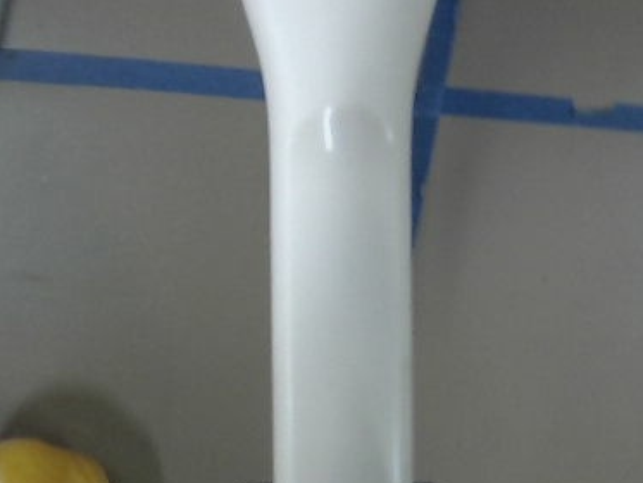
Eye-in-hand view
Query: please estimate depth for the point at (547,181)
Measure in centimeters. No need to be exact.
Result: 30 cm
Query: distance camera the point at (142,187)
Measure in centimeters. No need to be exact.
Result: 27 cm
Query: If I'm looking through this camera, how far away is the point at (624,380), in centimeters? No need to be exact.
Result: 34 cm
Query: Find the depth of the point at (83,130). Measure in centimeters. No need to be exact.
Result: 26 cm
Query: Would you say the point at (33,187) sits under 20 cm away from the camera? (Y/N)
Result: N
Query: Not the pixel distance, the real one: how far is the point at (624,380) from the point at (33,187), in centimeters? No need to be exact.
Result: 25 cm
